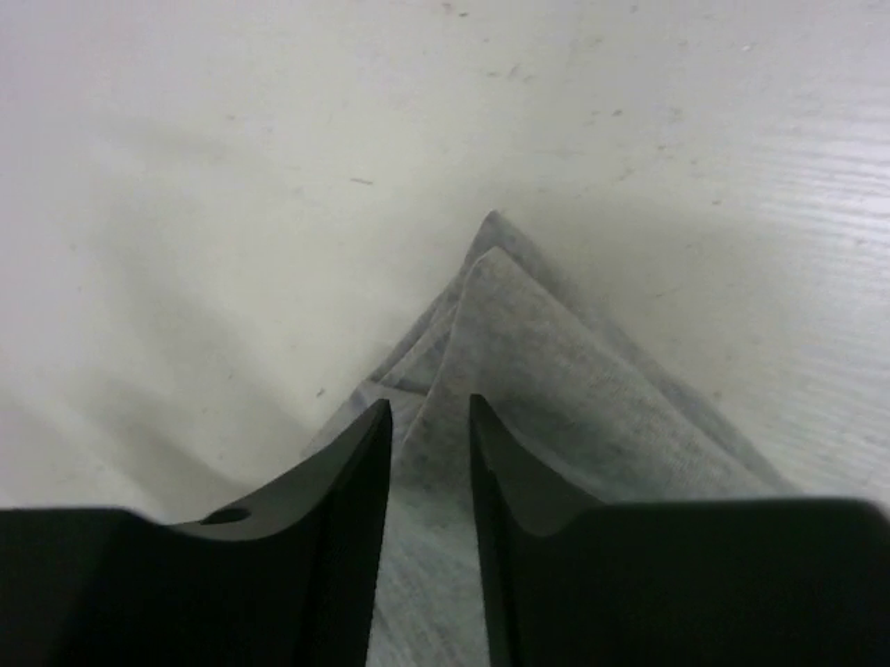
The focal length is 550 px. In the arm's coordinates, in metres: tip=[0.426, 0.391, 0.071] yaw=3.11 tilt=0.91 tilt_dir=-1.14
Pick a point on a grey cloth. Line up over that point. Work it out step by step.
Grey cloth: at (508, 336)
Going straight down, the gripper lands at: (480, 390)
Offset right in the image ≈ 0.009 m
Offset up in the image ≈ 0.017 m
Image right, in the arm's axes = (cos(yaw), sin(yaw)) = (cos(3.11), sin(3.11)) = (-1.000, 0.032)
Image up, in the arm's axes = (-sin(yaw), cos(yaw)) = (-0.032, -1.000)
Move = offset right * image right + offset up * image up = 0.009 * (-1.000, 0.032) + 0.017 * (-0.032, -1.000) = (-0.010, -0.017) m
New position = tip + move = (0.426, 0.391) + (-0.010, -0.017) = (0.416, 0.374) m
Distance to move = sqrt((-0.010)^2 + (-0.017)^2) = 0.01972 m
Lined up before the move (within 0.02 m)? 0.01972 < 0.02, so yes
